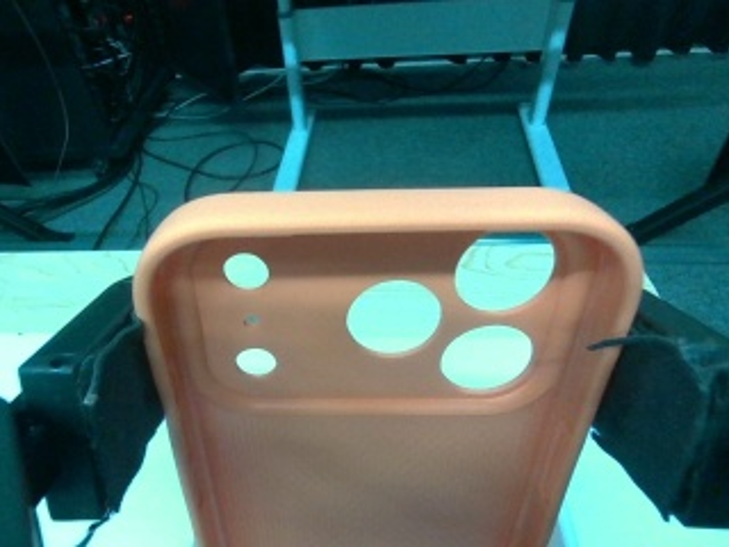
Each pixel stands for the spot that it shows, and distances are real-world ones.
What is the direct line distance between the spot at pixel <35, 42> and the spot at pixel <94, 411>?
Around 1.444 m.
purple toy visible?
nope
Locate the orange phone case and estimate the distance from the camera (meters).
<383, 399>, 0.092 m
